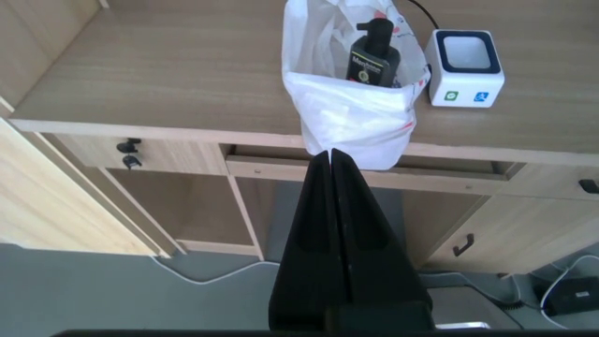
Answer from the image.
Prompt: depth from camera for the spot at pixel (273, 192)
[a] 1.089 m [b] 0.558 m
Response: a

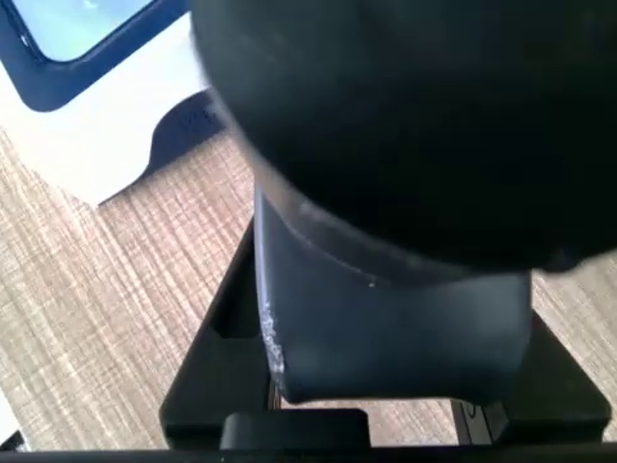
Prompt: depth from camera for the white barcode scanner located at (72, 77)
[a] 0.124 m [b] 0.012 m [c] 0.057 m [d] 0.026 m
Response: a

